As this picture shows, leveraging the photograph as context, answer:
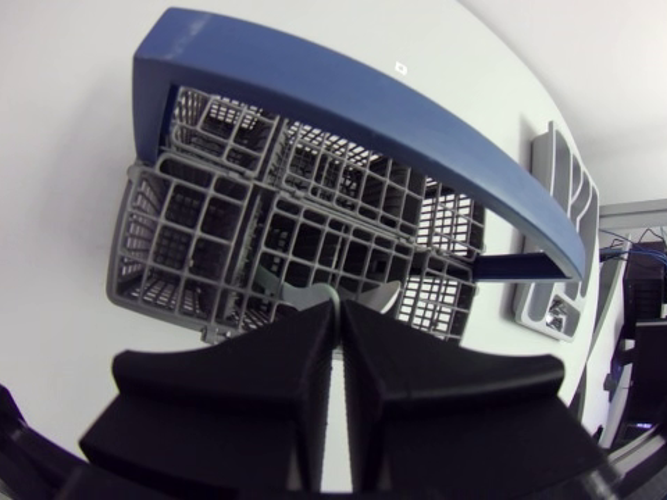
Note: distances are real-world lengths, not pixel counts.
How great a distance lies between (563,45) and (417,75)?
16.82 inches

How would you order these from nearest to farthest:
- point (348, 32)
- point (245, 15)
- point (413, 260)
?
point (413, 260), point (245, 15), point (348, 32)

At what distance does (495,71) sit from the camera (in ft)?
1.448

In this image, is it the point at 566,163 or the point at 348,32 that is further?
the point at 566,163

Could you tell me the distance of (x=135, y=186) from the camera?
11.8cm

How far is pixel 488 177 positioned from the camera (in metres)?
0.070

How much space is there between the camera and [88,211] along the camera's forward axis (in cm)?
19.8

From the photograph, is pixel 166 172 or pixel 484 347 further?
pixel 484 347

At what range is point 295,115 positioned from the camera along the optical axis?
6.0cm

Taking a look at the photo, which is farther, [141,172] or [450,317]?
[450,317]

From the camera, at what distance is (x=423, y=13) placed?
367mm

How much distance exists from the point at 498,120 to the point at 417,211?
369 mm

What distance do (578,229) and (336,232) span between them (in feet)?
2.117

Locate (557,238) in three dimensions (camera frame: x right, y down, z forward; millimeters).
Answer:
(81, -3, 93)

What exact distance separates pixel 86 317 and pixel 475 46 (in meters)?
0.647

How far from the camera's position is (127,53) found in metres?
0.202

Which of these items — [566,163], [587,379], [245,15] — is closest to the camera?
[245,15]

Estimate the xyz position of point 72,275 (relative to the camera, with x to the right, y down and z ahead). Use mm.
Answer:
(-211, 26, 191)

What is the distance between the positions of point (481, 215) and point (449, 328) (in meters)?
0.087

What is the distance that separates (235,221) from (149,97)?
0.079m

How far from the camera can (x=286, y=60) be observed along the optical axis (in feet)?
0.174

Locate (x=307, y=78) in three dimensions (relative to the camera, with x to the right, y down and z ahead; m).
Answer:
(-0.005, -0.033, 0.054)

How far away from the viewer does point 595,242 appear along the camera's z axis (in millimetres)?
525
